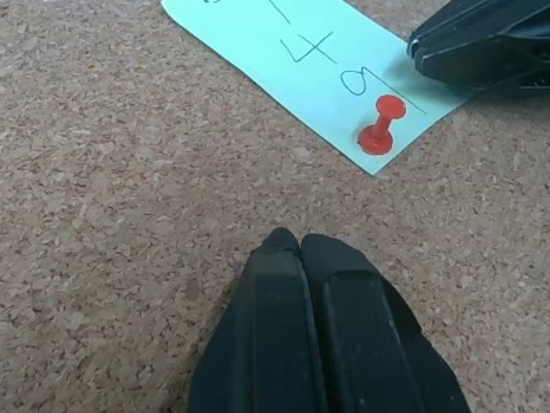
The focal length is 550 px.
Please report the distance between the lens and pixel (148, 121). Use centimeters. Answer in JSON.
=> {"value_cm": 12.3}
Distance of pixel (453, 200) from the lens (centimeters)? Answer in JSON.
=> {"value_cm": 12.5}
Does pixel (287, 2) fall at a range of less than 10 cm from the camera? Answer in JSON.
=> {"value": false}
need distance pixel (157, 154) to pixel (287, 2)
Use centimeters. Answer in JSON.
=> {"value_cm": 7.3}
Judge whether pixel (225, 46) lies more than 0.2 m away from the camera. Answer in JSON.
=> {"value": false}
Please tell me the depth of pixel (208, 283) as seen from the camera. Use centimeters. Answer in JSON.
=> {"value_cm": 10.1}
